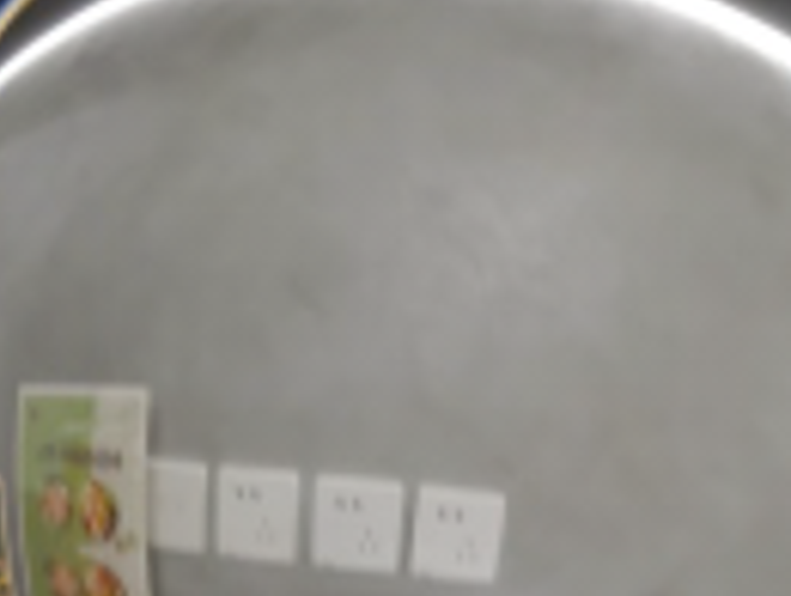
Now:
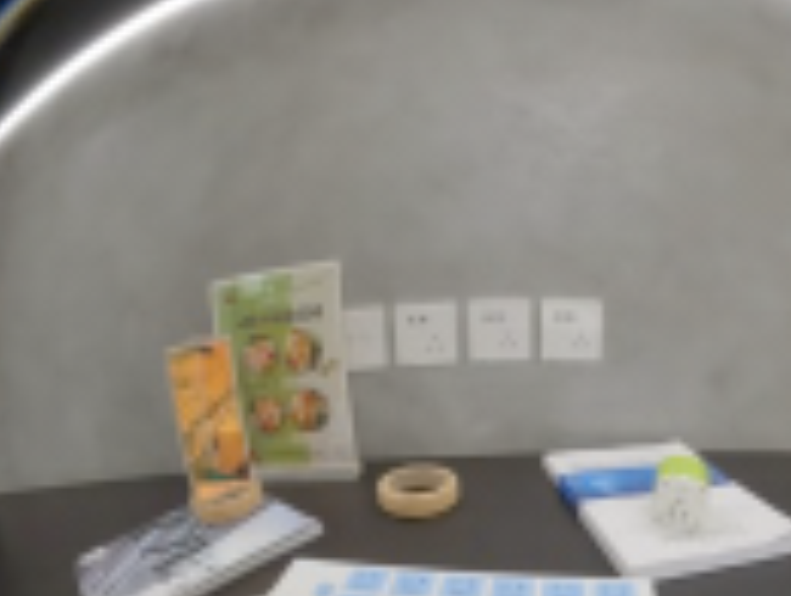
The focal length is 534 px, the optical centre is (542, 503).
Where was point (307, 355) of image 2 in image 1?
[103, 518]
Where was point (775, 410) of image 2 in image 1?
out of view
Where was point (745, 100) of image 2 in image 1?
[736, 223]
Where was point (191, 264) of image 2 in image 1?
[15, 353]
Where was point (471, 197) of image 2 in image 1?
[342, 320]
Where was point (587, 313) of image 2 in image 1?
[482, 511]
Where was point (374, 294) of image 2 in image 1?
[197, 445]
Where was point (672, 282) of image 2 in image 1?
[607, 475]
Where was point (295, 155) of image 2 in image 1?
[141, 224]
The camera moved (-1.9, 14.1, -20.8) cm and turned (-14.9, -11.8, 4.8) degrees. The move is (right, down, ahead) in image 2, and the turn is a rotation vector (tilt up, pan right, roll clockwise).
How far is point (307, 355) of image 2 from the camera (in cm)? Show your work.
In image 1: (103, 518)
Lens distortion: too large to triangulate
Depth by eye ≈ 66.3 cm
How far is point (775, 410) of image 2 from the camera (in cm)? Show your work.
In image 1: out of view, so can't triangulate
Depth by eye ≈ 80.4 cm
